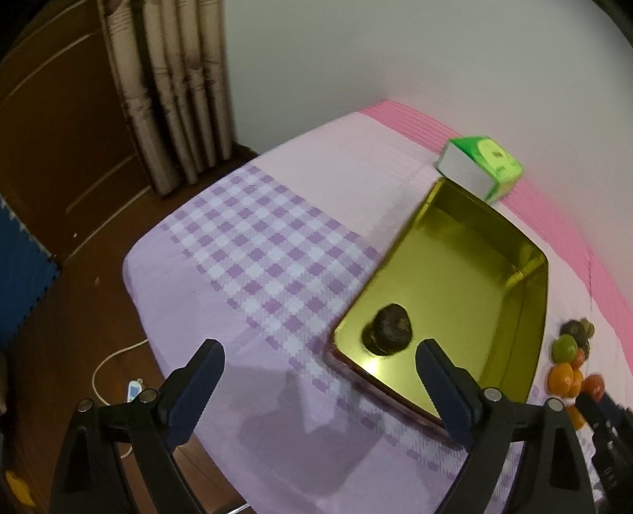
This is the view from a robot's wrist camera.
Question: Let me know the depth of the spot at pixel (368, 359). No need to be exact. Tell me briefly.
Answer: Approximately 197 mm.

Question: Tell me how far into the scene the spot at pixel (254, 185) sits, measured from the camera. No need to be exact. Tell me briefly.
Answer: Estimated at 294 mm.

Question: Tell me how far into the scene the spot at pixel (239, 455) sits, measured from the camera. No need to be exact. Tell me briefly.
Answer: About 146 mm.

